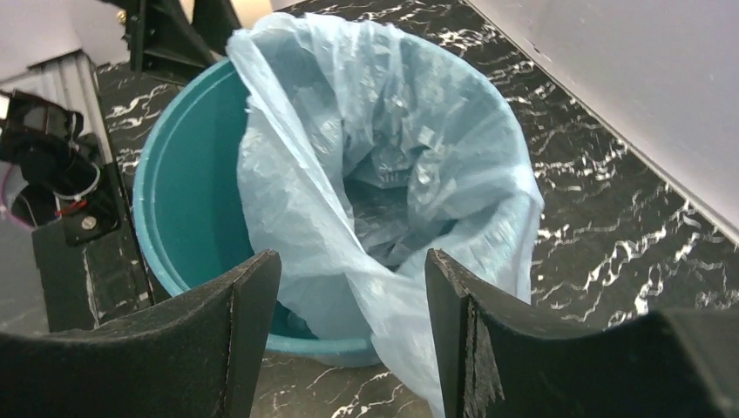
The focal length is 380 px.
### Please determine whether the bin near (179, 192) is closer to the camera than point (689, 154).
yes

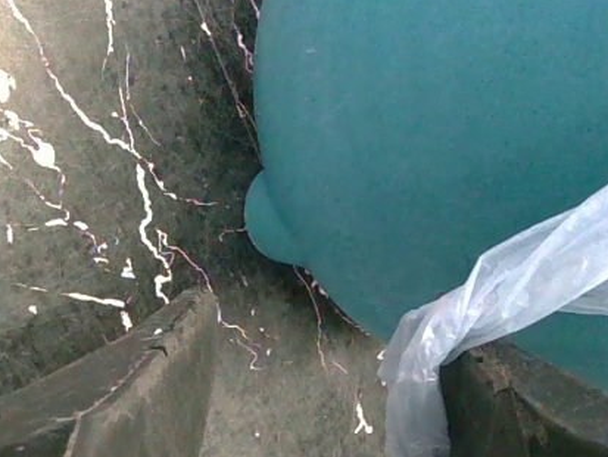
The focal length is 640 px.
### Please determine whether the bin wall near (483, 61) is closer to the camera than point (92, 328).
yes

